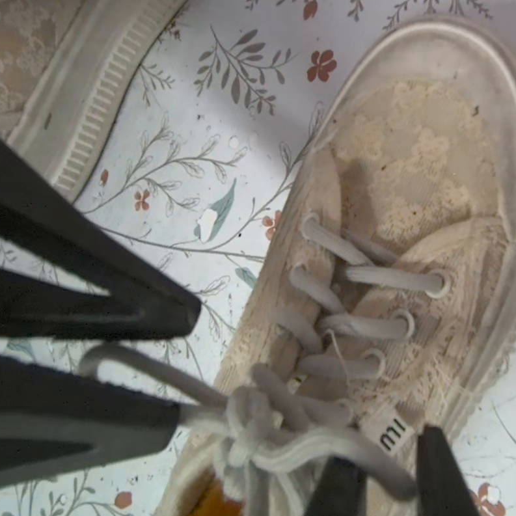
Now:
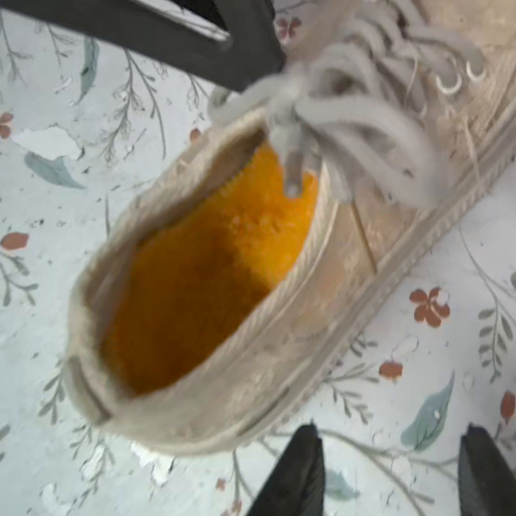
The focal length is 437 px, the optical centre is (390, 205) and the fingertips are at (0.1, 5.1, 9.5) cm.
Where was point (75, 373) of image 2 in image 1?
out of view
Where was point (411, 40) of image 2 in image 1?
[349, 297]
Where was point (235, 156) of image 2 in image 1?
[197, 495]
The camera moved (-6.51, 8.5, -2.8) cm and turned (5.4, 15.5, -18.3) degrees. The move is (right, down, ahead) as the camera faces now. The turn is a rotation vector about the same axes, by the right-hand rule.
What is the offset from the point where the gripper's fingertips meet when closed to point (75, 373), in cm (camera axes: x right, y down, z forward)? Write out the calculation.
In image 1: out of view, so can't triangulate
Depth by eye ≈ 9.9 cm
Right of the camera ≈ -7.2 cm
Down from the camera ≈ 3.5 cm
From the fingertips = (right, down, depth) − fingertips = (-7.2, 3.5, 9.9) − (0.1, 5.1, 9.5) = (-7.3, -1.6, 0.4) cm
Between the fingers? no
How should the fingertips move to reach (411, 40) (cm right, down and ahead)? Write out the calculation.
In image 1: (349, 297)
Lens distortion: small
Without the rotation = (349, 297) rotated by (-5.4, -15.5, 18.3) degrees = (185, 310)
Parallax in y = 310 − 40 = 270 px
Pixels from centre = 310 − 205 = 105 px
Depth = (focal length × move down − pixels from centre × move ahead) ÷ parallax = (437 × 8.5 − 105 × (-2.8)) ÷ 270 = (3714.5 − (-294)) ÷ 270 = 4008.5 ÷ 270 = 14.8 cm
Right of the camera ≈ 0.7 cm
Down from the camera ≈ -5.2 cm
From the fingertips = (right, down, depth) − fingertips = (0.7, -5.2, 14.8) − (0.1, 5.1, 9.5) = (0.6, -10.3, 5.3) cm
Between the fingers? no
